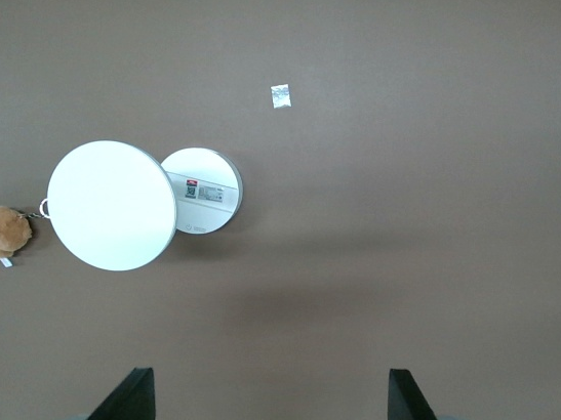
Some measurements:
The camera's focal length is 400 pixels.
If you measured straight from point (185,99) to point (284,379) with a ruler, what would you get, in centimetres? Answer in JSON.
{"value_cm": 44.1}
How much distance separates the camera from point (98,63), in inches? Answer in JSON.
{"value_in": 22.0}
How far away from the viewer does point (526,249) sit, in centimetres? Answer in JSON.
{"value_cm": 56.3}
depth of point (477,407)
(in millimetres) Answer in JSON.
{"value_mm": 598}
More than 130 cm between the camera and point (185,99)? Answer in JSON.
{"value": false}
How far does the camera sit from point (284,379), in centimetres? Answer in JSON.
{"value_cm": 60.8}
